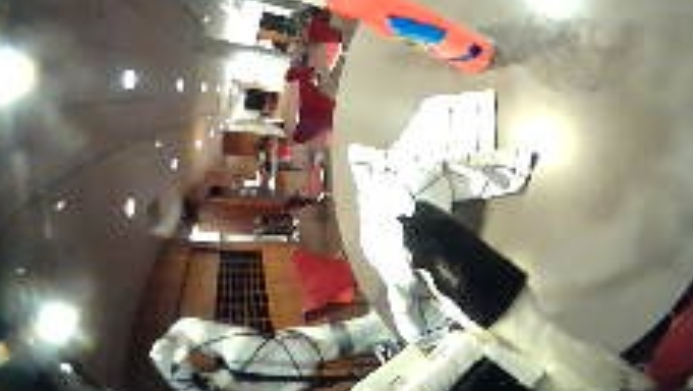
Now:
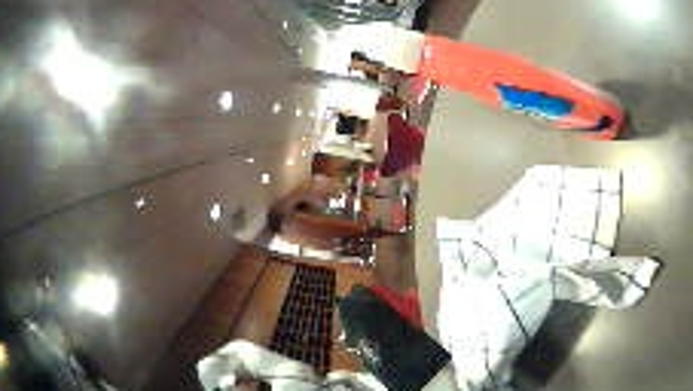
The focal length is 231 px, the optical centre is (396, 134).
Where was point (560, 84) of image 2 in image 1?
[442, 20]
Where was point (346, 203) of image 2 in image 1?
[261, 182]
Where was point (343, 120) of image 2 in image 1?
[252, 94]
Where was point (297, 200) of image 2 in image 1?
[210, 185]
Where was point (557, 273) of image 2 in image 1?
[449, 168]
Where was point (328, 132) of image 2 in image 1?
[236, 109]
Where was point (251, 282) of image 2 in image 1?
[180, 278]
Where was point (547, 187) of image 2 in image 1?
[438, 110]
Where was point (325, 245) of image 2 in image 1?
[246, 228]
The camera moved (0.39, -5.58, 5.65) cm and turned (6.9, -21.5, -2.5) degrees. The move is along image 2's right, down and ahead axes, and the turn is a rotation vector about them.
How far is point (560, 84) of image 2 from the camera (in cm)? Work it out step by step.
Match in image 1: (442, 20)
Lens distortion: too large to triangulate
Depth ≈ 15.4 cm
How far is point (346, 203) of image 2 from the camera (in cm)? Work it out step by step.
Match in image 1: (261, 182)
Lens distortion: too large to triangulate
Depth ≈ 604.2 cm
